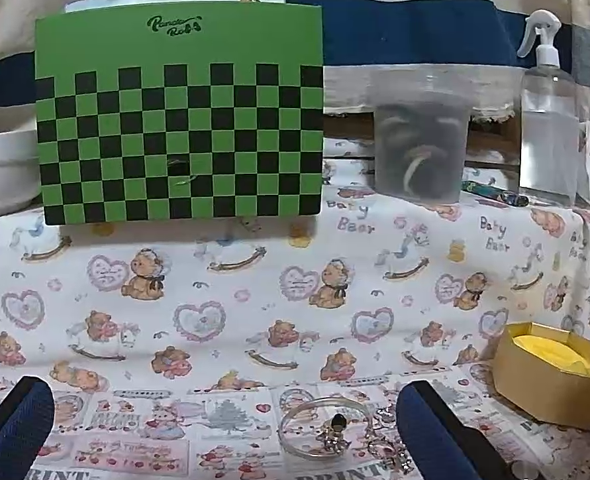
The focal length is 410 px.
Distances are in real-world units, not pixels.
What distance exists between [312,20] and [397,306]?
21.4 cm

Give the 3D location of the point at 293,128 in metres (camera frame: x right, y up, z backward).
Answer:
(0.000, 0.066, -0.235)

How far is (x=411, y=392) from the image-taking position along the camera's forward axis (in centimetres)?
10.4

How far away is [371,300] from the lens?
0.994 ft

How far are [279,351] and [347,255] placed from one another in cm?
8.6

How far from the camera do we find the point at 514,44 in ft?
1.201

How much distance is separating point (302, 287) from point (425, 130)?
0.154 meters

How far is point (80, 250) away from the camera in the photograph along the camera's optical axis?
9.52 inches

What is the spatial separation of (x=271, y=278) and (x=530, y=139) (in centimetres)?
31.6

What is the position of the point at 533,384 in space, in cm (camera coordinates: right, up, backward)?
(18.1, -10.1, -25.0)

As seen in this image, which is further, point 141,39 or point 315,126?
point 315,126

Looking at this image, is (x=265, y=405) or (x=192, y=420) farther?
(x=265, y=405)

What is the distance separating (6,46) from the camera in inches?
10.01

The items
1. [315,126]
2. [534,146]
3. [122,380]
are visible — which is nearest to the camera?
[315,126]

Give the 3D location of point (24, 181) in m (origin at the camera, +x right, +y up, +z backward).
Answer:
(-0.185, 0.044, -0.235)

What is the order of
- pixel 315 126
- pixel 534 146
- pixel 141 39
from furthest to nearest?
pixel 534 146 → pixel 315 126 → pixel 141 39

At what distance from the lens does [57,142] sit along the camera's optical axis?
202 millimetres

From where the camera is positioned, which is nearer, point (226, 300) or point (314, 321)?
point (226, 300)

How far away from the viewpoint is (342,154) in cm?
38.5

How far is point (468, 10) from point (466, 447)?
1.216 feet

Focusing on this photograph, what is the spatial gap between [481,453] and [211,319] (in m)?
0.226

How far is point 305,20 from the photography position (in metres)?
0.217

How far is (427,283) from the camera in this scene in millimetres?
314
